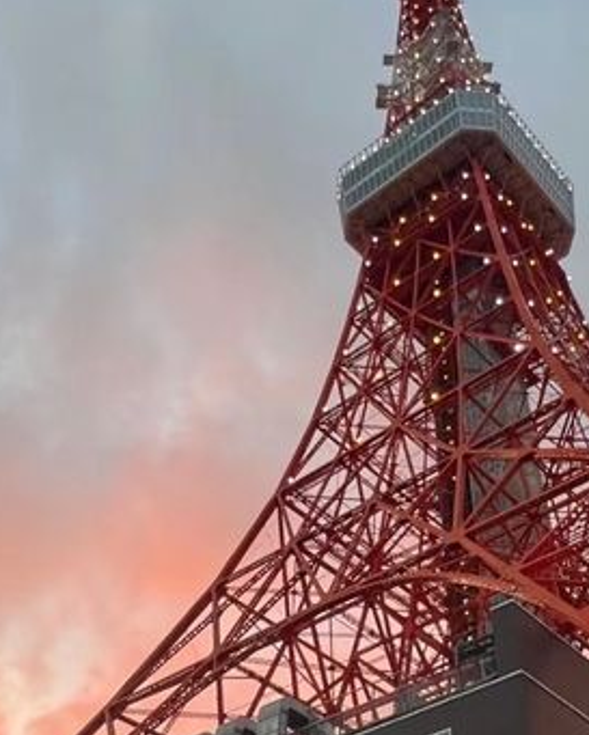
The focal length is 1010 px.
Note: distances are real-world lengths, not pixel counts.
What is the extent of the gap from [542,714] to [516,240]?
1978 cm

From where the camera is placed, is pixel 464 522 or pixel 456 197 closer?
pixel 464 522

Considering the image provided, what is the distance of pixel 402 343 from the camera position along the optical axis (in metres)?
33.6

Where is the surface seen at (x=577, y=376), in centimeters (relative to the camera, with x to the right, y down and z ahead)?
(803, 26, 2816)

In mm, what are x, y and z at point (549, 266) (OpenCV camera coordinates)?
(8817, -3456, 34690)

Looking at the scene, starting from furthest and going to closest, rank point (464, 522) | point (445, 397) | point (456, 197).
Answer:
1. point (456, 197)
2. point (445, 397)
3. point (464, 522)

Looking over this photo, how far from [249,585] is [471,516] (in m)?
7.62

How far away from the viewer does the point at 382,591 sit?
26.6 meters

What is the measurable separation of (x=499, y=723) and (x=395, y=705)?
11.9ft

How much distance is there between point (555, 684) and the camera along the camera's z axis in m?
18.6

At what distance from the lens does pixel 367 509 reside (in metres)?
27.9

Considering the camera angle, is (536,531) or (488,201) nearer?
(536,531)

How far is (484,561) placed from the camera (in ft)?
73.9

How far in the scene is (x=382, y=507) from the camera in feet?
89.7

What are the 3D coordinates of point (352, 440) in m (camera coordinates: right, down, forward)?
(1.82, 2.28, 30.74)

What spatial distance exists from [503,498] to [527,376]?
376 centimetres

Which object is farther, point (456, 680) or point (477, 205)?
point (477, 205)

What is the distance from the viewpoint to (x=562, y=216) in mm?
35850

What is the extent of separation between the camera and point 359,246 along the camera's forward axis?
124 ft

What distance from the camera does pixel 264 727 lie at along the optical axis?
21568 millimetres

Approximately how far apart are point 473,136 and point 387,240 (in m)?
4.69

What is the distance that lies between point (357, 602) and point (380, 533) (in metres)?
1.99

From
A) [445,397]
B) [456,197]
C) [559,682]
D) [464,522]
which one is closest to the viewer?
[559,682]
